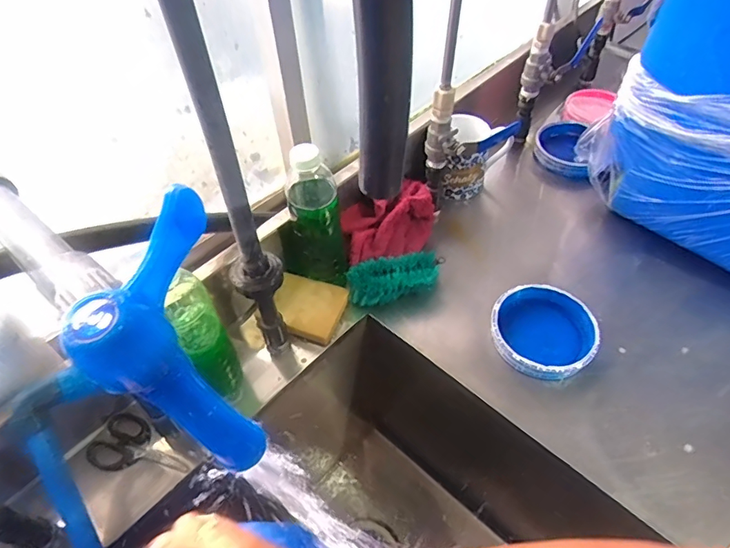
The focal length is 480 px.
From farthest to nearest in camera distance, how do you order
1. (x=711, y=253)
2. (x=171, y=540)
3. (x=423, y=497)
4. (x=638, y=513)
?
(x=423, y=497) → (x=711, y=253) → (x=638, y=513) → (x=171, y=540)

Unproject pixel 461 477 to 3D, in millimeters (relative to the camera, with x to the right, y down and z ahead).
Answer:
(164, 346, 820)

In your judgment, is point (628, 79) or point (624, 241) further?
point (624, 241)

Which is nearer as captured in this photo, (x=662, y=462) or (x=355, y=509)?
(x=662, y=462)

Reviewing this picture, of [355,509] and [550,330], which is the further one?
[355,509]

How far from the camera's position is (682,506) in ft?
1.544

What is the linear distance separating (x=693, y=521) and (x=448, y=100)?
0.510 metres

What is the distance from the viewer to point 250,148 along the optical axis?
675 millimetres

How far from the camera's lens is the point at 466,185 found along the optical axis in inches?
28.94

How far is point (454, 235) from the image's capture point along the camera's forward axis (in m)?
0.762

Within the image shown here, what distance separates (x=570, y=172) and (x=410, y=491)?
1.947ft

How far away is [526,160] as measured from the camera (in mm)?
849

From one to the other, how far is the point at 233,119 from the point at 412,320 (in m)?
0.357

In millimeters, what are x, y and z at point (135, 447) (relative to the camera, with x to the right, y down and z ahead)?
(-250, 189, 525)

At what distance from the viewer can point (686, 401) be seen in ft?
1.803

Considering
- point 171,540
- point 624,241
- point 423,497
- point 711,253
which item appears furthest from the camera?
point 423,497

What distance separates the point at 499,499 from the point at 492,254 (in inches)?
15.56

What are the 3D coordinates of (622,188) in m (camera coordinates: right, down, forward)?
(0.361, -0.120, 0.676)

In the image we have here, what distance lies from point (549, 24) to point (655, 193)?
0.909ft

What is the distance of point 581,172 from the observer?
0.758 metres

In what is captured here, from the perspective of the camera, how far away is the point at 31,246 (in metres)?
0.224

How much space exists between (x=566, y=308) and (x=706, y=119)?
261 millimetres

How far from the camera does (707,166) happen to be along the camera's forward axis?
1.864 feet
